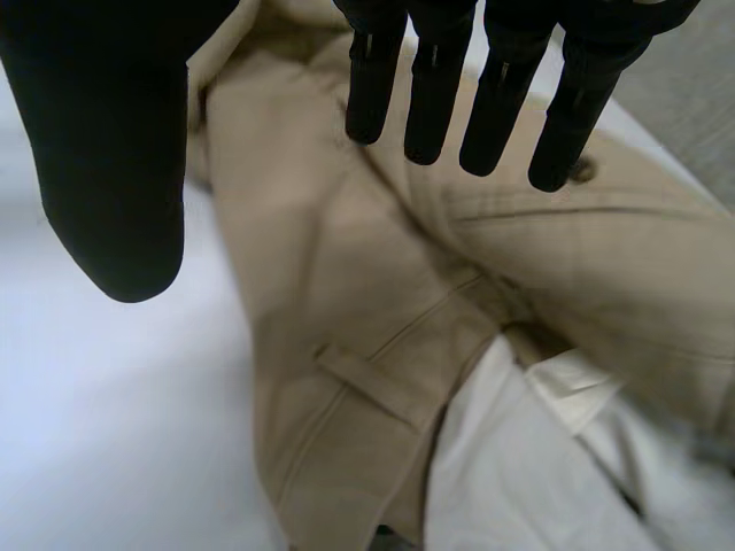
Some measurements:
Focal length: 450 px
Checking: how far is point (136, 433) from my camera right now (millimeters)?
About 266 mm from the camera.
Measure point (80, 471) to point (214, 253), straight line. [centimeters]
15.6 cm or so.
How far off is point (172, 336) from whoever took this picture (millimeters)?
296 mm.
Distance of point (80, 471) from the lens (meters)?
It's roughly 0.252 m from the lens.
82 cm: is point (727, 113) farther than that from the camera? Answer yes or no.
No.
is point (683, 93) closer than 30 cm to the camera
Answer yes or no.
No.
